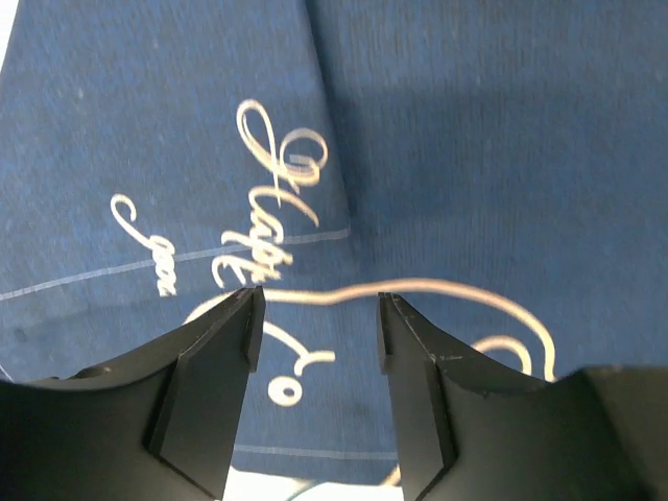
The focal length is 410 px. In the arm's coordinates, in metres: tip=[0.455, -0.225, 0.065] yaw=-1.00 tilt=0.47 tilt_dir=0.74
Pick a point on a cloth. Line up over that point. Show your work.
Cloth: at (460, 157)
Going straight down, the gripper lands at: (328, 255)
Error right in the picture ≈ 0.052 m
Error up in the picture ≈ 0.045 m
Picture right, in the arm's axes = (cos(yaw), sin(yaw)) = (cos(-1.00), sin(-1.00)) = (0.540, -0.841)
Picture up, in the arm's axes = (-sin(yaw), cos(yaw)) = (0.841, 0.540)
Move = error right × picture right + error up × picture up = 0.052 × (0.540, -0.841) + 0.045 × (0.841, 0.540) = (0.066, -0.019) m
Target = tip + move = (0.455, -0.225) + (0.066, -0.019) = (0.521, -0.244) m
Distance to move = √(0.066² + (-0.019)²) = 0.069 m
Lined up to begin with (within 0.02 m)? 0.069 ≥ 0.02, so no
